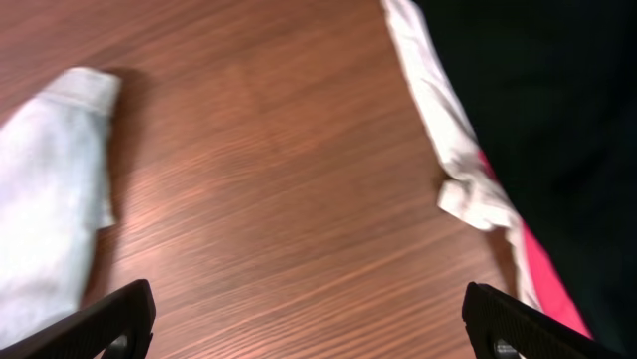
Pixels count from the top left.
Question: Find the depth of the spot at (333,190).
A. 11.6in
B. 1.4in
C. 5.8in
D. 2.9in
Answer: A. 11.6in

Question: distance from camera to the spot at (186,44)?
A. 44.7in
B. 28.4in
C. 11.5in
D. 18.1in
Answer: C. 11.5in

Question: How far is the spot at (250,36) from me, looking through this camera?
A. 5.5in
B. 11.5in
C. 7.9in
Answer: B. 11.5in

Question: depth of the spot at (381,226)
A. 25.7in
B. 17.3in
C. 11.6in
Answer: C. 11.6in

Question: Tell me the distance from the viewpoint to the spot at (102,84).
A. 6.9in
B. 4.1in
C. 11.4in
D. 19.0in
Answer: C. 11.4in

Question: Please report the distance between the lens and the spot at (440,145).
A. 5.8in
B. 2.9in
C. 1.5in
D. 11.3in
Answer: D. 11.3in

